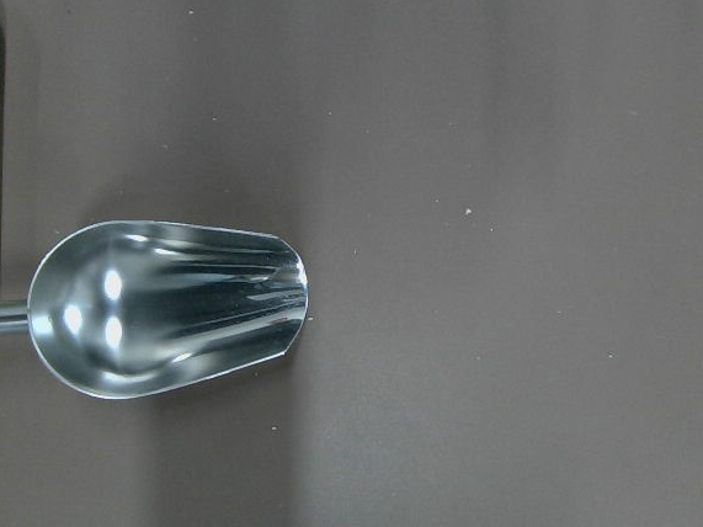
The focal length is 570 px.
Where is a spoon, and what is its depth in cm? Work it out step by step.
Pixel: (142, 308)
Endpoints: (132, 222), (132, 397)
Apparent span = 397 - 222 = 175 px
Actual span: about 9.6 cm
Distance = focal length * actual span / apparent span = 570 * 9.6 / 175 = 31.3 cm
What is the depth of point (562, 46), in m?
0.33
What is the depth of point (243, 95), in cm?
33.8
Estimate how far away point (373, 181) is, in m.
0.34
